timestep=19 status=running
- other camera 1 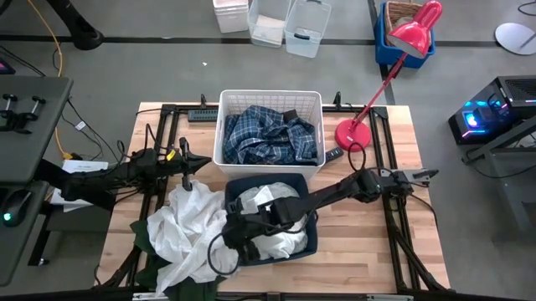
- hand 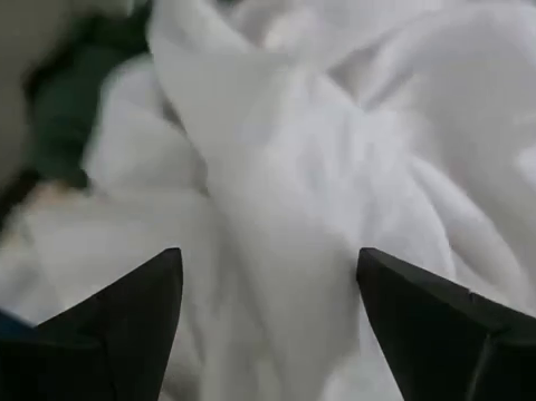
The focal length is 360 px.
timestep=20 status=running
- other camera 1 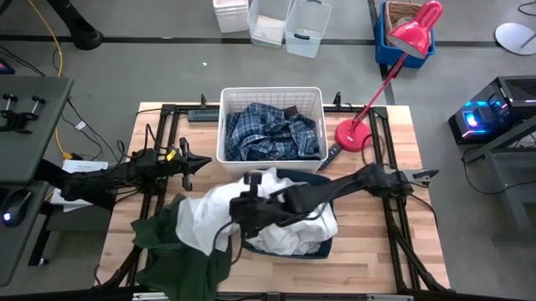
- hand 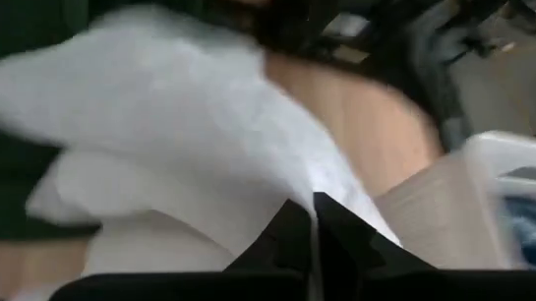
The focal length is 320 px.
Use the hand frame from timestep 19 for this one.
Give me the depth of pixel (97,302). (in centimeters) about 6.7 centimeters
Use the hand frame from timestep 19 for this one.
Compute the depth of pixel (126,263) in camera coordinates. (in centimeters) about 14.1 centimeters
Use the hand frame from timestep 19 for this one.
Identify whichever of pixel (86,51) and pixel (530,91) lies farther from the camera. pixel (86,51)
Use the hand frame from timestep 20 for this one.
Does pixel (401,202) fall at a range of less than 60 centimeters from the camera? yep
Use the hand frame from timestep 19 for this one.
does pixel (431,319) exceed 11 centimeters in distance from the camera nope
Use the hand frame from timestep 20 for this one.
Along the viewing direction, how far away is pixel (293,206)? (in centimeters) about 9.0 centimeters
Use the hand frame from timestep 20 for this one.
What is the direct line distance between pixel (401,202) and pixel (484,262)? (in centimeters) about 7.8 centimeters
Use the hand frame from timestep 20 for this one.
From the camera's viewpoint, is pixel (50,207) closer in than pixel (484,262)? nope
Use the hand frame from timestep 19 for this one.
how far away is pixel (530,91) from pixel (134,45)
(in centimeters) about 27.4 centimeters
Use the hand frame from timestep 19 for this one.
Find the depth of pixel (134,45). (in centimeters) about 29.6 centimeters
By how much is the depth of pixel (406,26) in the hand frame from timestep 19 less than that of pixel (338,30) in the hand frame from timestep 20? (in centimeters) 5.9 centimeters
